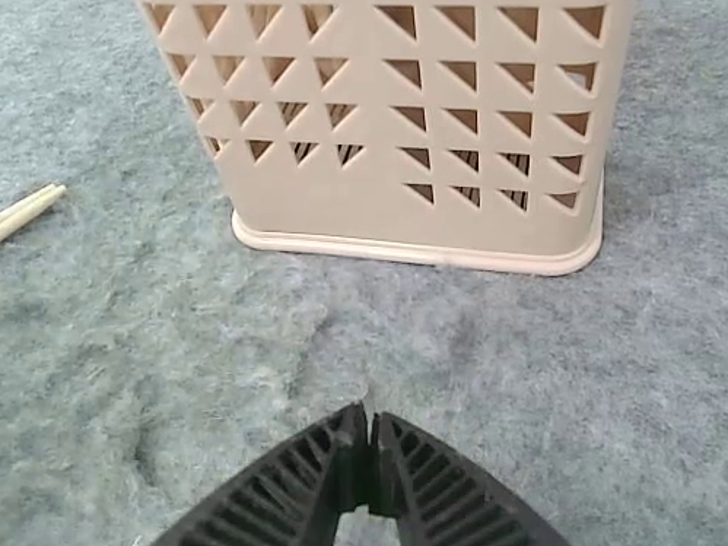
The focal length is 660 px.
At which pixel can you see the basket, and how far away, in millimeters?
(401, 108), 194 millimeters

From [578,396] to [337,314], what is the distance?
0.282ft

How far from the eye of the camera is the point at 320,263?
24.9 centimetres

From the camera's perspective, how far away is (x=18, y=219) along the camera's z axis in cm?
28.9

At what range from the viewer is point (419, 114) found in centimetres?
19.4

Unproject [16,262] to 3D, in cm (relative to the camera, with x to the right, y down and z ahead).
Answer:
(-13.7, -0.4, 27.5)

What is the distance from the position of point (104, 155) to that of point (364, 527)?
213mm

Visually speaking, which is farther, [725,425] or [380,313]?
[380,313]

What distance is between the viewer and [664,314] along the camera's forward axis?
0.693ft

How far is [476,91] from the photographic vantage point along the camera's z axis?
7.18 inches

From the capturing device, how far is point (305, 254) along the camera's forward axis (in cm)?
25.3

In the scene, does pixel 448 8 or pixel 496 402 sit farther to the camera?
pixel 496 402

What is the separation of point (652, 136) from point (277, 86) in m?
0.16

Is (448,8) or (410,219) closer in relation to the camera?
(448,8)

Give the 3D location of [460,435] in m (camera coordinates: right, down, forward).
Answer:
(0.029, 0.049, 0.196)

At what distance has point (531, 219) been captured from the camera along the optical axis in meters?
0.21

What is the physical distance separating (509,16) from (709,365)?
0.398 feet

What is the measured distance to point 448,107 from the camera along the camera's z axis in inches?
7.43
